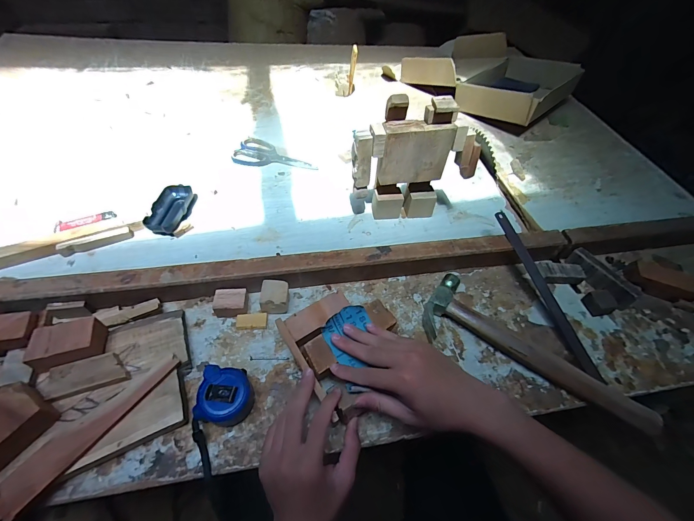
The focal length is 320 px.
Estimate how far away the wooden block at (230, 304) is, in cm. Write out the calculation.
Edge pixels: (212, 303), (248, 303)
True span ≈ 5.2 cm
Span in the image = 248 - 212 = 36 px
Depth = focal length × true span / span in the image = 320 × 5.2 / 36 = 46.2 cm
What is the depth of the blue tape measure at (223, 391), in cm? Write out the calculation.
Edge pixels: (224, 367), (224, 426)
True span ≈ 7.1 cm
Span in the image = 426 - 367 = 59 px
Depth = focal length × true span / span in the image = 320 × 7.1 / 59 = 38.5 cm
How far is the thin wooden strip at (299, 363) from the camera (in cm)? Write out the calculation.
Edge pixels: (276, 319), (323, 399)
True span ≈ 11.5 cm
Span in the image = √((323 - 276)² + (399 - 319)²) = 93 px
Depth = focal length × true span / span in the image = 320 × 11.5 / 93 = 39.6 cm
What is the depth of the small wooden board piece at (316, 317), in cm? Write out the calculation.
Edge pixels: (289, 332), (346, 298)
True span ≈ 9.1 cm
Span in the image = √((346 - 289)² + (332 - 298)²) = 66 px
Depth = focal length × true span / span in the image = 320 × 9.1 / 66 = 44.1 cm
